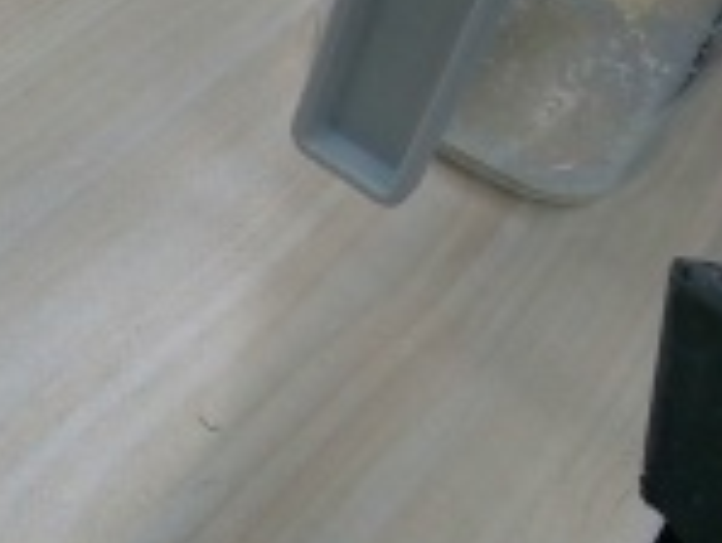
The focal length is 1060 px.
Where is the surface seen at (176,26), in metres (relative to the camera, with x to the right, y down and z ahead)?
(-0.039, -0.051, 0.215)

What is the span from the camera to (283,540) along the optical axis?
0.513 ft

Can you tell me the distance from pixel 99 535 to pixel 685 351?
0.089 meters

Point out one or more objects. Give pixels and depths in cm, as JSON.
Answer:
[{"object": "jar", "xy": [603, 31], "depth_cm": 18.1}]

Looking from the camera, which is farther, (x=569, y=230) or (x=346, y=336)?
(x=569, y=230)

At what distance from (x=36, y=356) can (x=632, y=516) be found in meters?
0.098

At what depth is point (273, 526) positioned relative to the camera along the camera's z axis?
157 mm

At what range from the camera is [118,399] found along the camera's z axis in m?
0.162

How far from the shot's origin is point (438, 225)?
0.202 m

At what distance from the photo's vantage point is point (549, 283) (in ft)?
0.658

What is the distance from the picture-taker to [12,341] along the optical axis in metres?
0.162

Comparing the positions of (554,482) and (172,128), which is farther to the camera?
(172,128)

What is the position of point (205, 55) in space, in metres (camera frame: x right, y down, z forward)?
(-0.032, -0.044, 0.212)

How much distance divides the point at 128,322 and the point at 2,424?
27 millimetres

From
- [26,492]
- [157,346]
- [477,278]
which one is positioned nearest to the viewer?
[26,492]

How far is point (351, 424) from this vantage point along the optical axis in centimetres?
17.1

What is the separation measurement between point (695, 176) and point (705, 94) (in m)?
0.027

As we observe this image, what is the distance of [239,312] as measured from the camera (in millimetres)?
178
